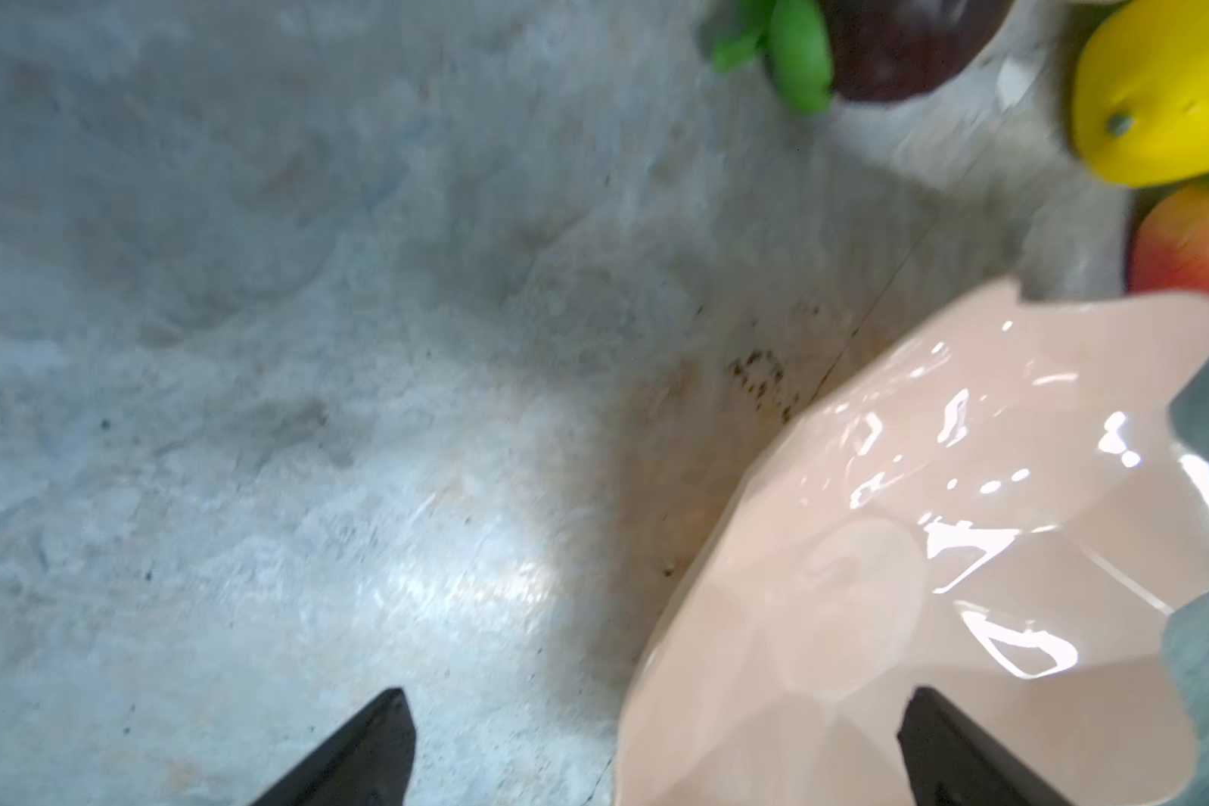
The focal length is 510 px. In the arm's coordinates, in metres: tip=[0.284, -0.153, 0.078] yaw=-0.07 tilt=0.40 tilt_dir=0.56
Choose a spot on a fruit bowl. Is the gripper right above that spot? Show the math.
Fruit bowl: pixel (968, 536)
Where the gripper would land: (575, 529)
Offset right in the image ≈ 0.156 m
Offset up in the image ≈ -0.019 m
Image right, in the arm's axes = (cos(yaw), sin(yaw)) = (cos(-0.07), sin(-0.07)) = (0.998, -0.070)
Image up, in the arm's axes = (-sin(yaw), cos(yaw)) = (0.070, 0.998)
Move = offset right * image right + offset up * image up = 0.156 * (0.998, -0.070) + (-0.019) * (0.070, 0.998) = (0.154, -0.030) m
Target = tip + move = (0.284, -0.153) + (0.154, -0.030) = (0.438, -0.183) m
Length of the move = sqrt(0.154^2 + (-0.030)^2) = 0.157 m
Lined up (within 0.02 m)? 0.157 >= 0.02, so no
